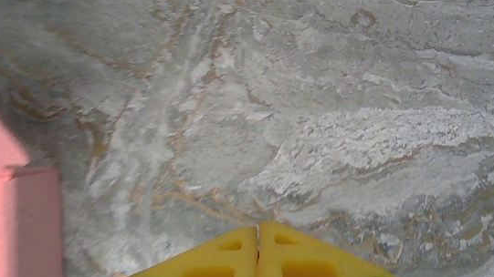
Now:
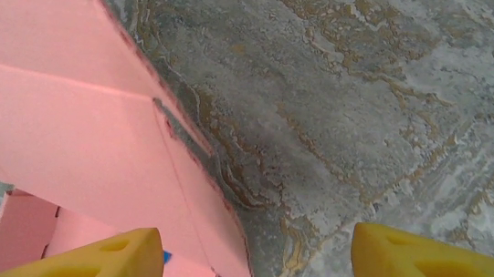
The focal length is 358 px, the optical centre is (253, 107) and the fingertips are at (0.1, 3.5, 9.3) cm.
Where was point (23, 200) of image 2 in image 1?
out of view
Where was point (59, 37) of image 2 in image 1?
out of view
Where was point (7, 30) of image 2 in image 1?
out of view
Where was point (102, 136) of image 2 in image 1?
out of view
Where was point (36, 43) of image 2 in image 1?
out of view
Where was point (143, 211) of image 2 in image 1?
out of view
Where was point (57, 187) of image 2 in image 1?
out of view
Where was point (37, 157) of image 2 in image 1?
out of view
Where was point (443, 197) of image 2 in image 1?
[193, 52]
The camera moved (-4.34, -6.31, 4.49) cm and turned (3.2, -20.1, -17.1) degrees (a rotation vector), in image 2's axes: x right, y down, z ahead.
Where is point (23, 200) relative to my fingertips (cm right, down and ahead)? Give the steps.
In image 1: out of view, so can't triangulate
Estimated depth ≈ 22.6 cm
Right of the camera ≈ -14.7 cm
Down from the camera ≈ 5.9 cm
Offset = (right, down, depth) − fingertips = (-14.7, 5.9, 22.6) − (0.1, 3.5, 9.3) = (-14.8, 2.4, 13.3) cm
Would the fingertips close on that exact spot? no
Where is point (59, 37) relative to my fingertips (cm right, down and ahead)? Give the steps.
In image 1: out of view, so can't triangulate
Estimated depth ≈ 9.8 cm
Right of the camera = (x − centre x) × depth ÷ focal length = (59 − 253) × 9.8 ÷ 358 = -5.3 cm
Down from the camera = (y − centre y) × depth ÷ focal length = (37 − 107) × 9.8 ÷ 358 = -1.9 cm
Offset = (right, down, depth) − fingertips = (-5.3, -1.9, 9.8) − (0.1, 3.5, 9.3) = (-5.4, -5.4, 0.5) cm
Would the fingertips close on that exact spot? no
